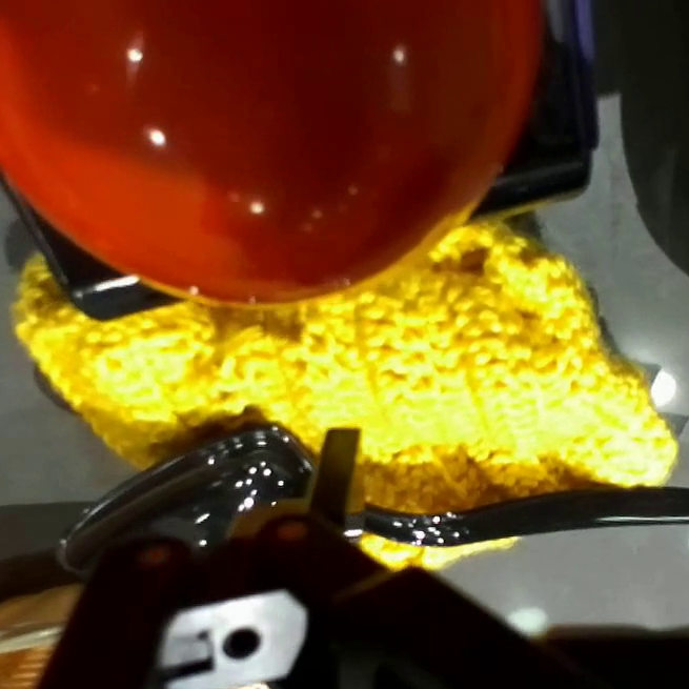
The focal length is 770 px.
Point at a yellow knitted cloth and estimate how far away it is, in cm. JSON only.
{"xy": [388, 368], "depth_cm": 19.8}
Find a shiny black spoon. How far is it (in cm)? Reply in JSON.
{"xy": [556, 514], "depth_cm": 26.6}
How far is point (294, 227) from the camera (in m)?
0.120
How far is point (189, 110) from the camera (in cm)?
10.7
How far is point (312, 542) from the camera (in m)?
0.112
